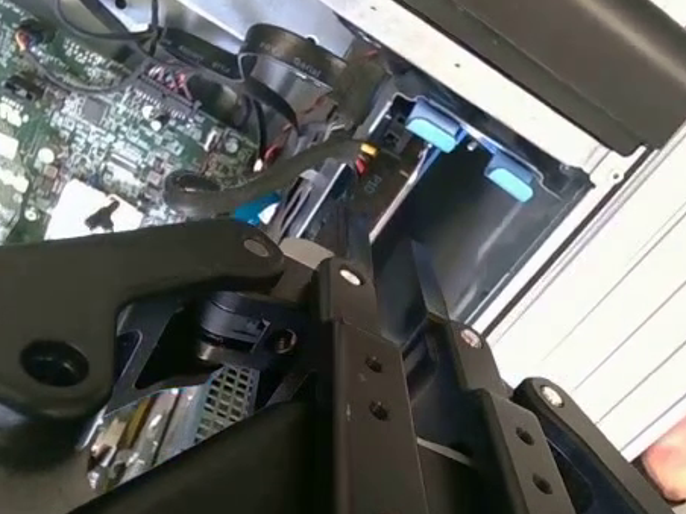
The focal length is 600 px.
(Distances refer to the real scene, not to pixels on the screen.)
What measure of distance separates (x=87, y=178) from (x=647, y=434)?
1.461 ft

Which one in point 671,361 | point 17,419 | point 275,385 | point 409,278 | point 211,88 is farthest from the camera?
point 671,361

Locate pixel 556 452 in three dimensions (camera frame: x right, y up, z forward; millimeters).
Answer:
(39, -36, 108)

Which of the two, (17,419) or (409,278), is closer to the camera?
(17,419)

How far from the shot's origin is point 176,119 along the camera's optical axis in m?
0.328

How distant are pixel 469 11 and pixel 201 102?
0.200m

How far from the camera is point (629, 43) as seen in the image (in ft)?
0.540

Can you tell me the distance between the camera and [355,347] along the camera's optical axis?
95 millimetres

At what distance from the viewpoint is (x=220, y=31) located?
0.314 metres

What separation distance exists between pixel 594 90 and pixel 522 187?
0.036 meters

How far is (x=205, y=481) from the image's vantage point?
7.0 cm

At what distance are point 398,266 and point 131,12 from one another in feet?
0.786

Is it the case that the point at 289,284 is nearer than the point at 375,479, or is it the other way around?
the point at 375,479

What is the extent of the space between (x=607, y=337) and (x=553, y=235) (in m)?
0.257

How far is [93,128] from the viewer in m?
0.331

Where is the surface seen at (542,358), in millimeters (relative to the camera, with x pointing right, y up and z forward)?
(143, -73, 427)

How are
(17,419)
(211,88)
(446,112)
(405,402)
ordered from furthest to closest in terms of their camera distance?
(211,88), (446,112), (405,402), (17,419)

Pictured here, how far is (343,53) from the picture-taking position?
0.234 m

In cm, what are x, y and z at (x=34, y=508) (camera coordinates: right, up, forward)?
(-3.3, -2.7, 6.3)

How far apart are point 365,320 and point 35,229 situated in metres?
0.314

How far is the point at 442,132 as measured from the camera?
0.186 metres

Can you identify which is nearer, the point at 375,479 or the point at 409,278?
the point at 375,479

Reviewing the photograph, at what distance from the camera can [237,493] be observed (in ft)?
0.230
